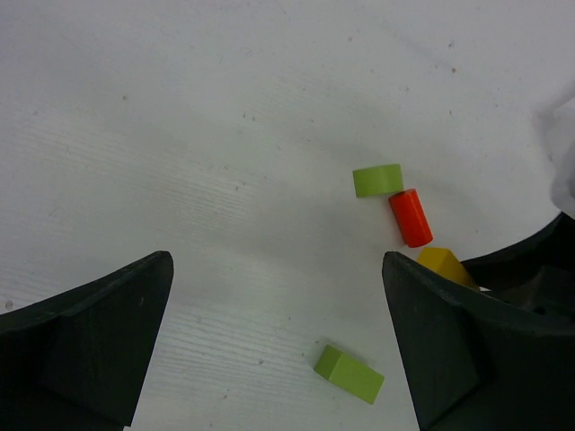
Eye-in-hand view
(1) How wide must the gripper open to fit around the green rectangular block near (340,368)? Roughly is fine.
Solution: approx. 25 millimetres
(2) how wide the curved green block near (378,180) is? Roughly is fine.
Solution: approx. 25 millimetres
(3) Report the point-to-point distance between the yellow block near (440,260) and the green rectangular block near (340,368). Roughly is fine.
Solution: approx. 116 millimetres
